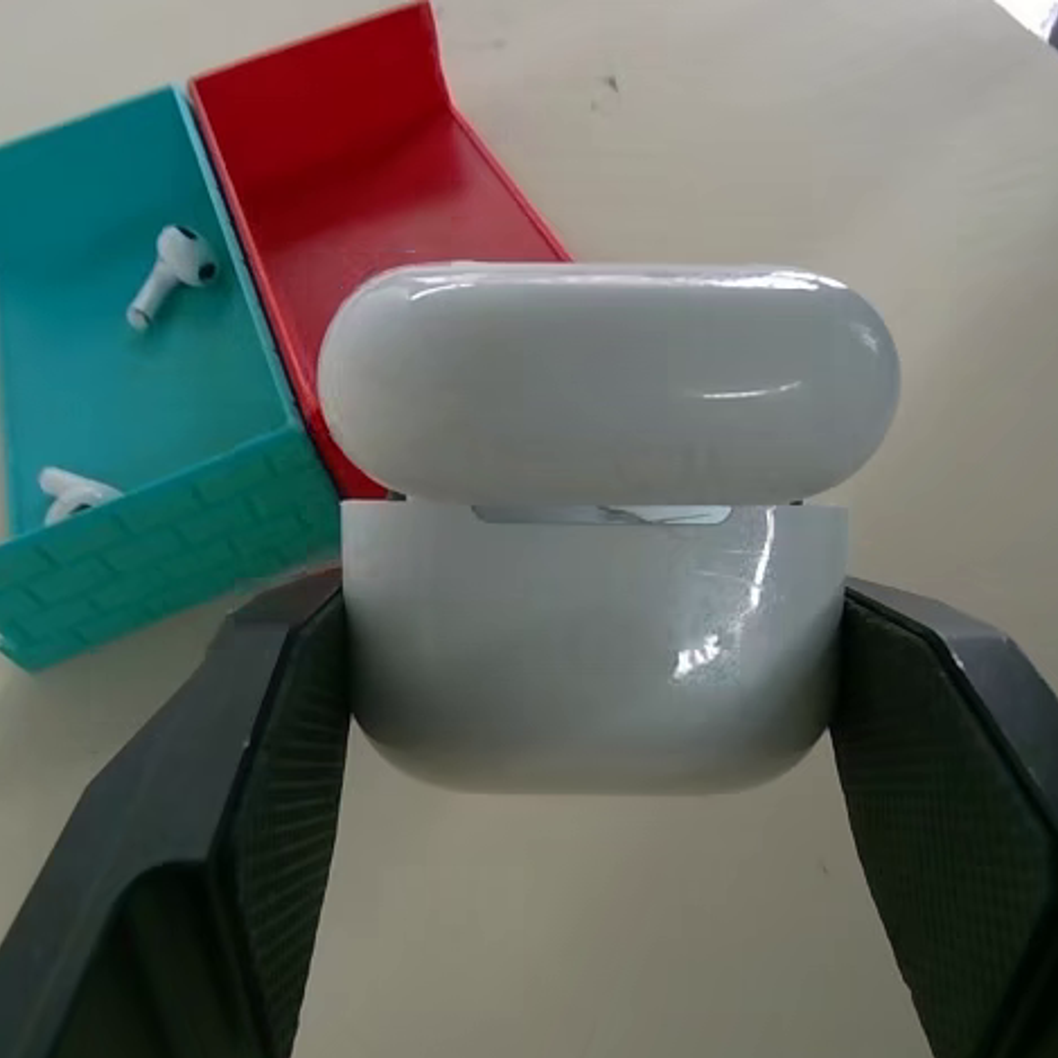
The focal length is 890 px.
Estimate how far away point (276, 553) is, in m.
0.21
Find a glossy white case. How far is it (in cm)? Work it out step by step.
Pixel: (592, 612)
Opposite edges: (353, 646), (836, 651)
Span in pixels = √((836 - 353)² + (651 - 646)²) = 483 px
Physical span ≈ 4.8 cm
Distance from the camera = focal length · physical span / span in pixels = 890 · 4.8 / 483 = 8.8 cm
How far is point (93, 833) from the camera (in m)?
0.06
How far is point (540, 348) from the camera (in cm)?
7.7
